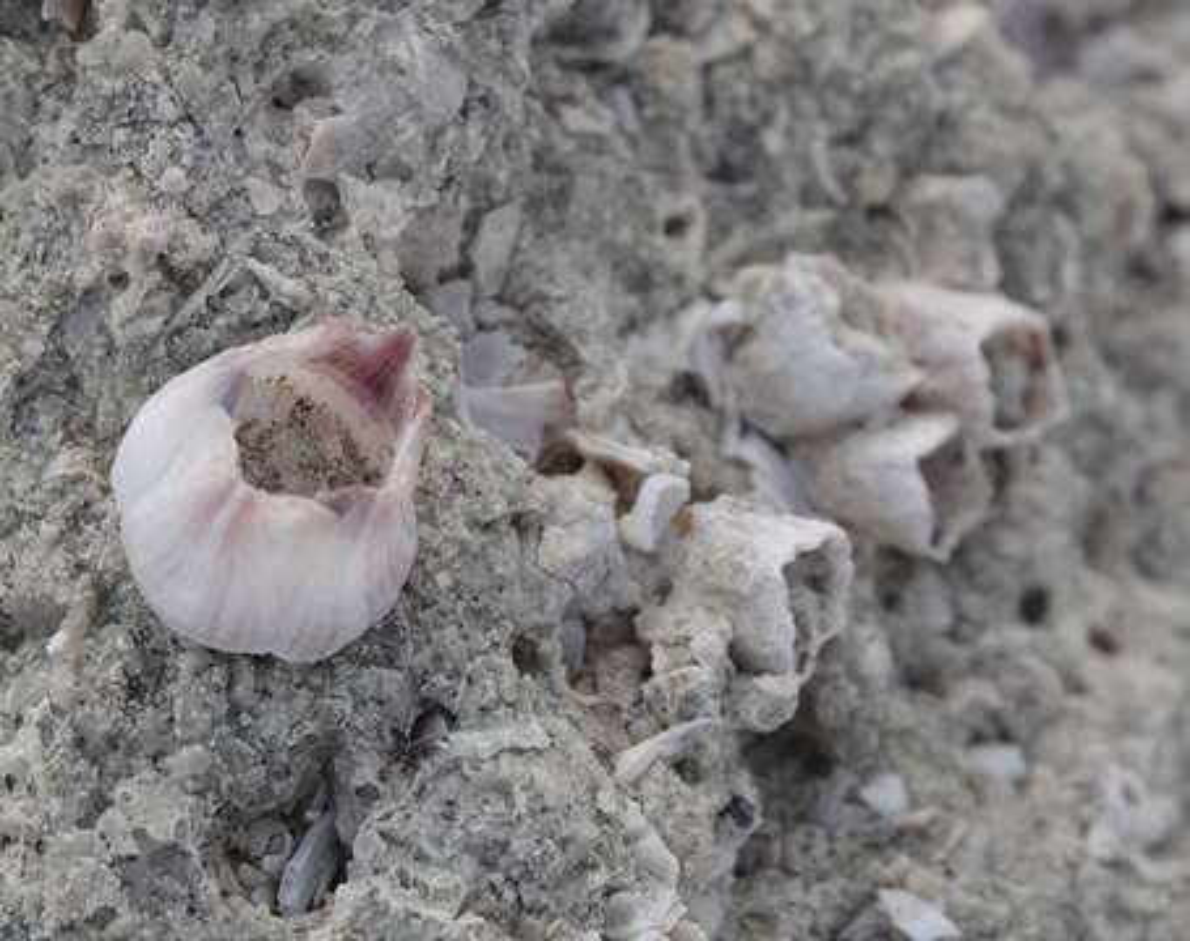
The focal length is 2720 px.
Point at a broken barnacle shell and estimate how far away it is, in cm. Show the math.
Pixel: (278, 490)
Opposite edges: (187, 636), (396, 330)
Span in pixels = √((396 - 187)² + (636 - 330)²) = 371 px
Real span ≈ 1.5 cm
Distance = focal length · real span / span in pixels = 2720 · 1.5 / 371 = 11.0 cm
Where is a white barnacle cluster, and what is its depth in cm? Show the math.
Pixel: (874, 396)
Opposite edges: (686, 341), (1034, 437)
Span in pixels = √((1034 - 686)² + (437 - 341)²) = 361 px
Real span ≈ 1.8 cm
Distance = focal length · real span / span in pixels = 2720 · 1.8 / 361 = 13.6 cm
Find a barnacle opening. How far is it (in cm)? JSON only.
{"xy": [325, 416], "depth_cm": 11.1}
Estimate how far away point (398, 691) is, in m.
0.113
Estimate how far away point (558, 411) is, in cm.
12.6
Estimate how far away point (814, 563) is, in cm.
12.6
